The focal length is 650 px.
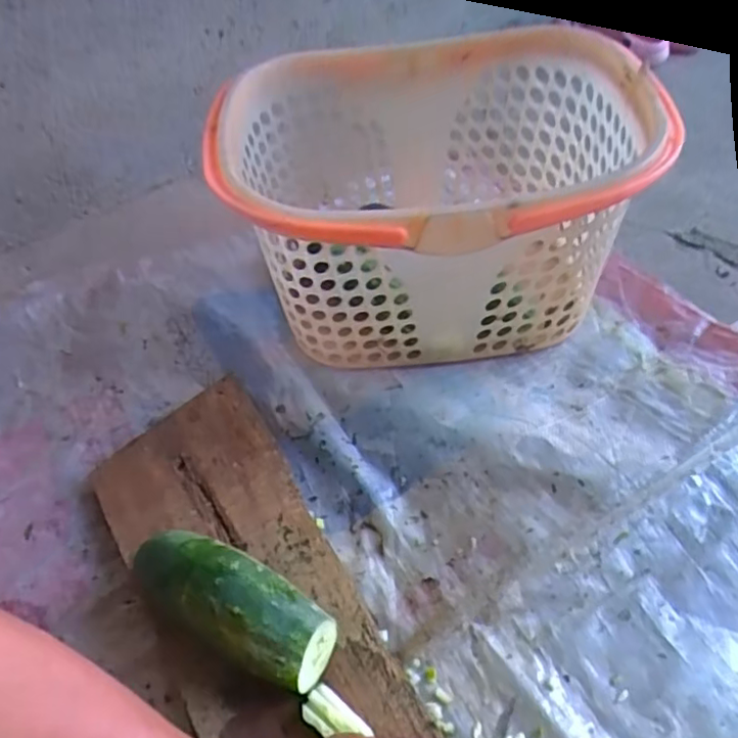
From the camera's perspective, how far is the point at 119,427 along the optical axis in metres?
0.661

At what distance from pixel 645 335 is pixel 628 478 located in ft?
0.684

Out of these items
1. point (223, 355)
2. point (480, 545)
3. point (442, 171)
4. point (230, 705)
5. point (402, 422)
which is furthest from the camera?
point (442, 171)

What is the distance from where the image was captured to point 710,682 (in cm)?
47.8

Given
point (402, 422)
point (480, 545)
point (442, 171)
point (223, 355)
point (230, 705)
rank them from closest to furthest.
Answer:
point (230, 705) < point (480, 545) < point (402, 422) < point (223, 355) < point (442, 171)

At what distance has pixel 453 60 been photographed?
2.362ft

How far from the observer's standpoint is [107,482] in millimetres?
602

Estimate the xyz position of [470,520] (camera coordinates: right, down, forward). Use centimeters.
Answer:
(8.8, 13.1, 55.8)

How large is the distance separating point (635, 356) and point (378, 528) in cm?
32.3

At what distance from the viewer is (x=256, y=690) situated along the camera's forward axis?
47.2 centimetres

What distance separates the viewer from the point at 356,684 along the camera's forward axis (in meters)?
0.475

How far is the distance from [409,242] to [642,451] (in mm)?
274

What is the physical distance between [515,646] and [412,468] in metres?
0.174

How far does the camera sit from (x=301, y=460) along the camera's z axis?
2.072ft

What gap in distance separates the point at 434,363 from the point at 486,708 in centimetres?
33.7

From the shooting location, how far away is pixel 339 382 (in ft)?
2.230

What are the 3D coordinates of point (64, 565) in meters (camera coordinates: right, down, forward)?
(-0.270, 0.174, 0.573)

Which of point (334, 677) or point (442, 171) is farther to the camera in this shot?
point (442, 171)

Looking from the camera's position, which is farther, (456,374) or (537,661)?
(456,374)

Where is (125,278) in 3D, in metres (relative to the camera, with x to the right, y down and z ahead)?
(-0.295, -0.110, 0.783)

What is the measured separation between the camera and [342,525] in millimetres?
583

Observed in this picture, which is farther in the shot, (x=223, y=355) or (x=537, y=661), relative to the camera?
(x=223, y=355)

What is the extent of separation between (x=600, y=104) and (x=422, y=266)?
11.48 inches
